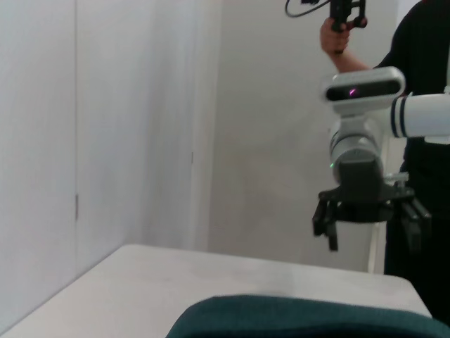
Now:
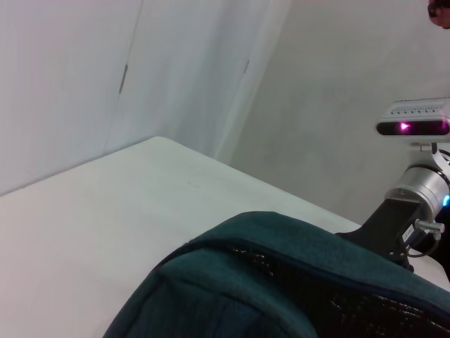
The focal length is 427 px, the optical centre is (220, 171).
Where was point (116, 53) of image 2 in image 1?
[64, 187]
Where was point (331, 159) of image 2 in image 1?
[298, 213]
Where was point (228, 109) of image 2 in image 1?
[187, 198]
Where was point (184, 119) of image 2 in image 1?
[146, 220]
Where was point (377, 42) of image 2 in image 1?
[300, 102]
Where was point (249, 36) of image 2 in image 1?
[186, 131]
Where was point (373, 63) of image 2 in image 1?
[303, 120]
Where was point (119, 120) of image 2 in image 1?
[83, 241]
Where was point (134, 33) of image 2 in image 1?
[76, 165]
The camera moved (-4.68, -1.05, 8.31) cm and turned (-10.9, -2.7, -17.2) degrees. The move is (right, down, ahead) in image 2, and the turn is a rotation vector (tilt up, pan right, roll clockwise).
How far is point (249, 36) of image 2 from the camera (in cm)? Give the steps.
Same point in image 1: (186, 131)
Lens distortion: small
Without the rotation = (186, 131) rotated by (10.9, 2.7, 17.2) degrees = (231, 42)
Parallax in x = 231 - 249 = -18 px
Pixels from centre = 231 - 220 = 11 px
Depth = (focal length × move right - pixels from centre × move ahead) / parallax = (427 × (-4.68) - 11 × 8.31) / (-18) = (-1998.36 - 91.41) / (-18) = -2089.77 / (-18) = 116.1 cm
